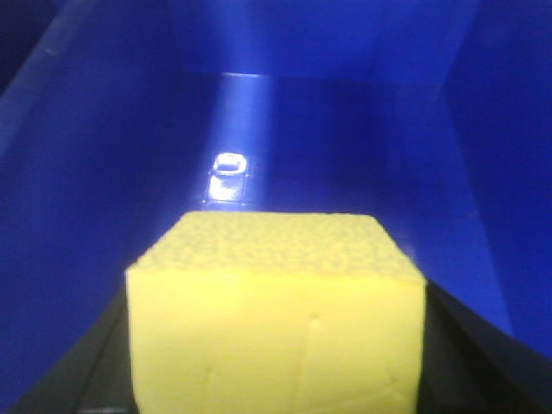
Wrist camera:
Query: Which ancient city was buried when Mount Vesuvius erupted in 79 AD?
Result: Pompeii was buried by that eruption, along with nearby Herculaneum.
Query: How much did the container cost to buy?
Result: The photo can't tell me that.
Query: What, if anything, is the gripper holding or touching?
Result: It seems to be holding a pale yellow block, with dark gripper parts on either side of it.
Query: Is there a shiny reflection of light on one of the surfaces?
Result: Yes, there is.
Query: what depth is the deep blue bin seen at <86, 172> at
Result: 0.283 m
